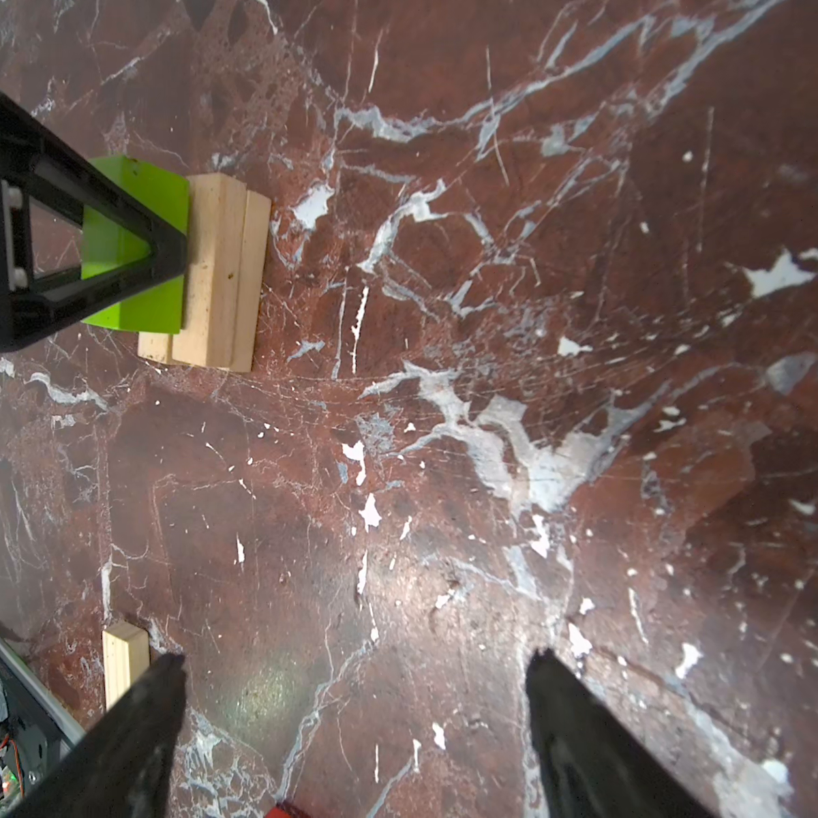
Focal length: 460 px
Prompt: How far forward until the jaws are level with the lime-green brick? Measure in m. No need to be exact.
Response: 0.13

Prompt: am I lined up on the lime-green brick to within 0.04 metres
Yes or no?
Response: no

